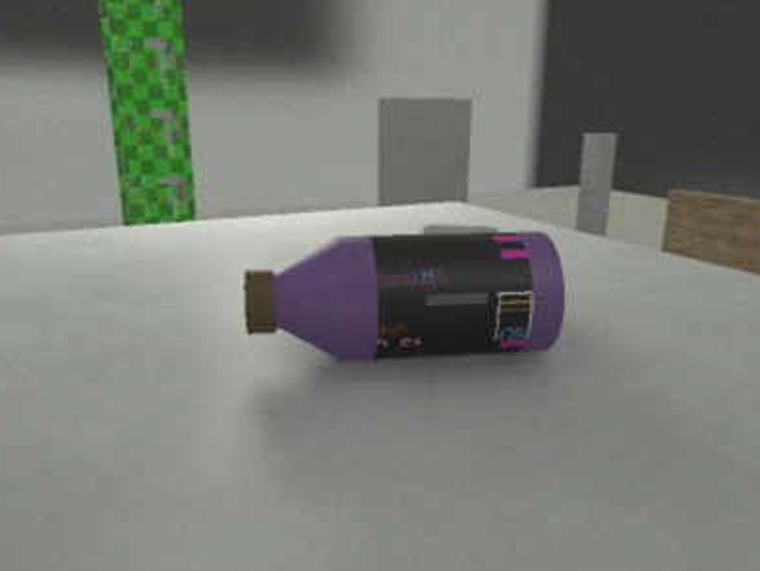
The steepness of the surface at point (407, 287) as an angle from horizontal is 65 degrees.
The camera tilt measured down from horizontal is 16 degrees.
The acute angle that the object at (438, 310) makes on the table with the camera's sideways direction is 8 degrees.
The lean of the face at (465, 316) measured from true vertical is 3 degrees.
